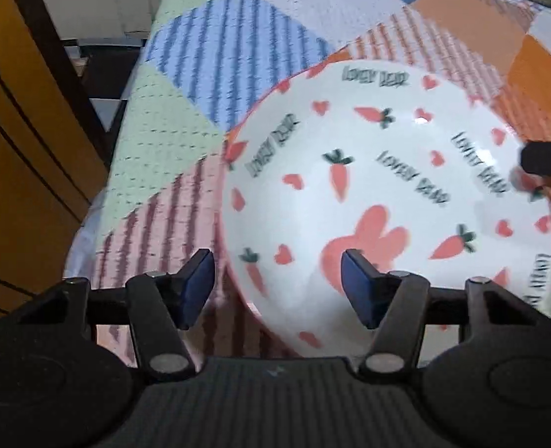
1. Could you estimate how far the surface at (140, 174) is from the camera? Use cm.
20.8 centimetres.
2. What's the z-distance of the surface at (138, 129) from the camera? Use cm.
22.0 centimetres.
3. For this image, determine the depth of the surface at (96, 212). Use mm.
476 millimetres.
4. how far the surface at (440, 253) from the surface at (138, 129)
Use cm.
19.9 centimetres.
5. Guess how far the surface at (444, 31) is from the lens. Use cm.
28.9 centimetres.
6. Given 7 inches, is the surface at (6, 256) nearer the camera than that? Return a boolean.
False
